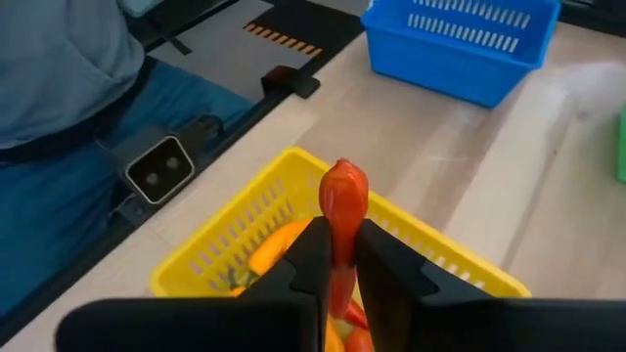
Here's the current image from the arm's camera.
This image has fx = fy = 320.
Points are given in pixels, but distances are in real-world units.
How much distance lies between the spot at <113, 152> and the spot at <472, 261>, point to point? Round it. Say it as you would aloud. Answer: Twenty-three centimetres.
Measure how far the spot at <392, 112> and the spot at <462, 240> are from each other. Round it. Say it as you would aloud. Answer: Thirteen centimetres.
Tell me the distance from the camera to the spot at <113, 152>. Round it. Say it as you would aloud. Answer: Twenty-one centimetres.
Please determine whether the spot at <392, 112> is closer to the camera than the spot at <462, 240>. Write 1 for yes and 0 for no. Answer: 0
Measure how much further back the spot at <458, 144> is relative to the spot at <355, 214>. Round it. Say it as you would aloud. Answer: Eighteen centimetres.
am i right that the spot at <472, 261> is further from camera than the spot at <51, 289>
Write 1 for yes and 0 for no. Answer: 0
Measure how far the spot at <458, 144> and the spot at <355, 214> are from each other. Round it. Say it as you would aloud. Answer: Twenty-one centimetres.
